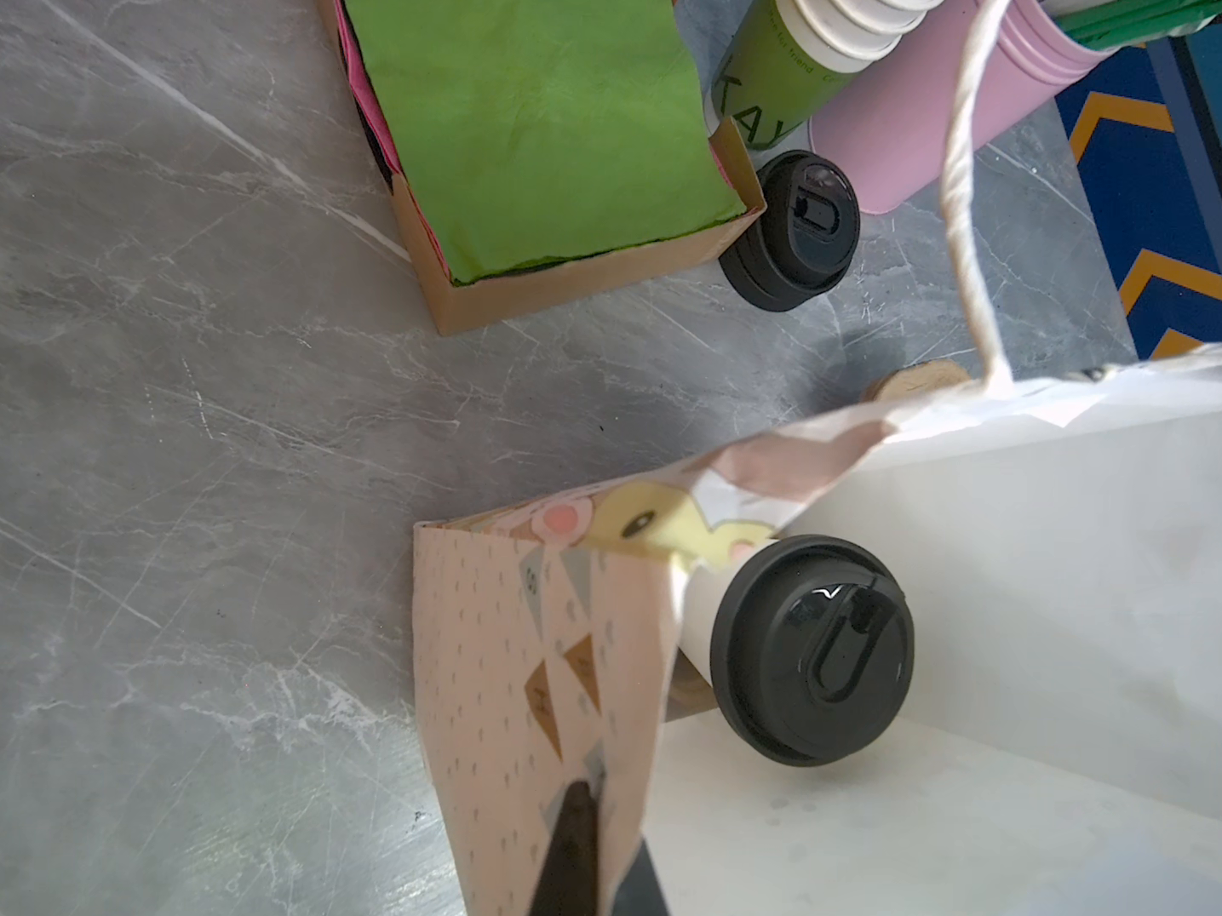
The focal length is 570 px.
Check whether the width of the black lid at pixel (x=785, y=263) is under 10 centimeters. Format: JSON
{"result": true}
